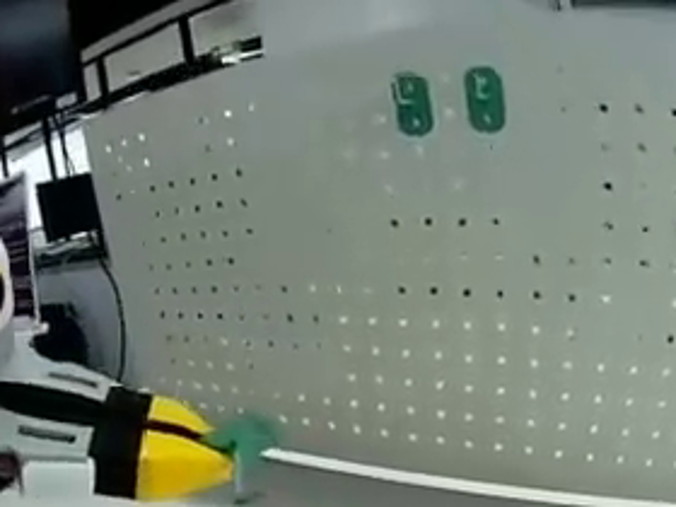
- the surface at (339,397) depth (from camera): 43.6cm.
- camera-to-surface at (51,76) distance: 57.6cm.
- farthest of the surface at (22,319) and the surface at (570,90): The surface at (22,319).
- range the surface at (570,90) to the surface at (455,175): 10.2cm.
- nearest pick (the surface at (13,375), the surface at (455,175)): The surface at (13,375).
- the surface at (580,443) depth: 34.8cm.
